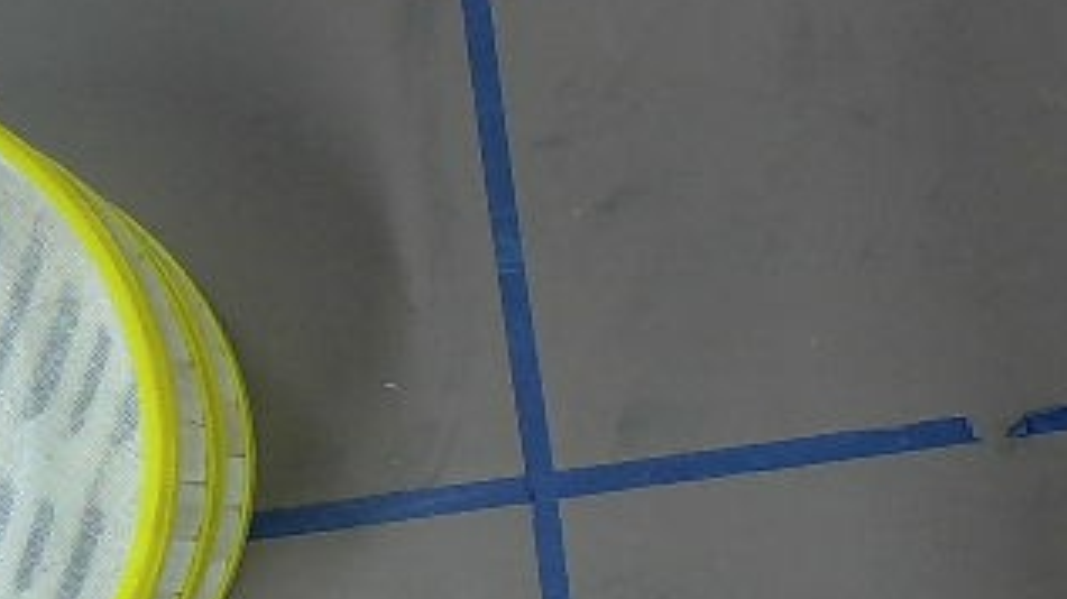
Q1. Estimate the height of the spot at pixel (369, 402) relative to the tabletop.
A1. 0 mm

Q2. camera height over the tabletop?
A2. 544 mm

